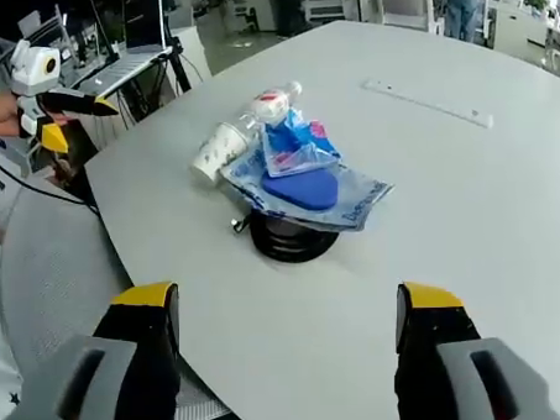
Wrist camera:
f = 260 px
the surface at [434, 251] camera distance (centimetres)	26
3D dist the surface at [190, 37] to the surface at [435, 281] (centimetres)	221
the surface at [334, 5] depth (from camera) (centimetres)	212
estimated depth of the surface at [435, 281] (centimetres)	24
